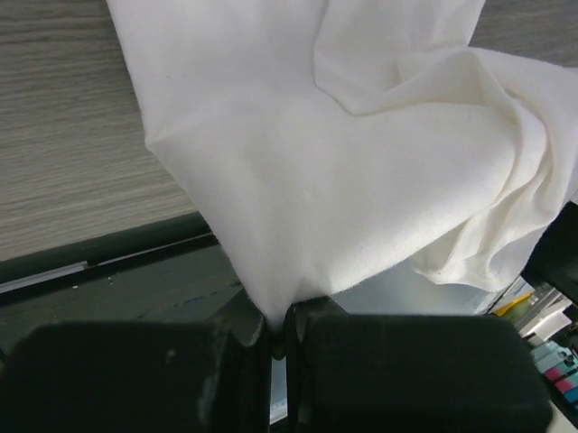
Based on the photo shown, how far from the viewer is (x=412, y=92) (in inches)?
7.53

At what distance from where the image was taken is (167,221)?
0.248 meters

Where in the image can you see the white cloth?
[343, 171]

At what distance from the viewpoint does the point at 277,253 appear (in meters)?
0.113

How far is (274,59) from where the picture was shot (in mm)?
196

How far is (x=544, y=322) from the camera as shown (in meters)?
1.154

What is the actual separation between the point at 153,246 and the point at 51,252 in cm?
6.3

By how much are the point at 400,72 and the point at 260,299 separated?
18.0 centimetres

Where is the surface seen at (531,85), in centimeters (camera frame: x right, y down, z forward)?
(11.9, -6.6, 17.2)

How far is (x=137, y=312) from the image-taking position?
29.2 cm

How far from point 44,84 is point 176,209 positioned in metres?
0.105

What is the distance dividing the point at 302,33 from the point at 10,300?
251 millimetres

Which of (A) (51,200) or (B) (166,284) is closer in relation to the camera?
(A) (51,200)

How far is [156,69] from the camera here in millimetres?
171

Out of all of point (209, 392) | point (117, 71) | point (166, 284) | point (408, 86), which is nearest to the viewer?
point (209, 392)

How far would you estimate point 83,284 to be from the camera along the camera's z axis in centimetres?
25.0

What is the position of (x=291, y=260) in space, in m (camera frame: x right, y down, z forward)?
(0.000, 0.013, 0.110)

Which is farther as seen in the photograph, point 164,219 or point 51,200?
point 164,219
